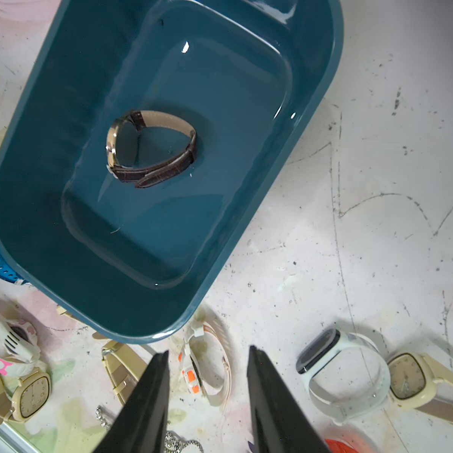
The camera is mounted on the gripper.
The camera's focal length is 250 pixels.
Question: What distance is the brown-strapped watch at (x=122, y=136) from the robot's fingertips? A rough figure will do.
Answer: About 16 cm straight-line.

Question: How should the jaws travel relative to themselves to get to the cream watch at (x=419, y=373)? A rough figure will do.
Answer: Head 16 cm to the right, 9 cm down and 6 cm forward.

Question: Which direction along each gripper axis, and how far, to get the fingertips on the beige strap at (x=125, y=367)? A rough figure will do.
Answer: Shift 8 cm to the left, 14 cm down and 10 cm forward.

